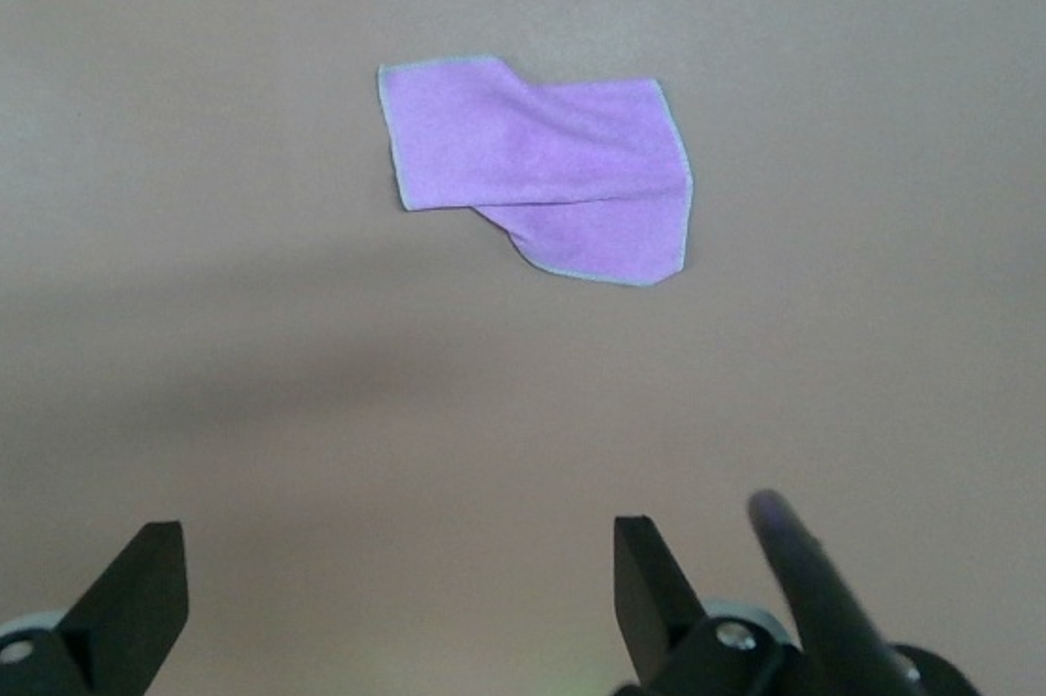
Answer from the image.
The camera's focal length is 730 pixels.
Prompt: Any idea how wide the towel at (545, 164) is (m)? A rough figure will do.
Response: 0.14 meters

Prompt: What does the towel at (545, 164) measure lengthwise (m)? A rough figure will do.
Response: 0.25 meters

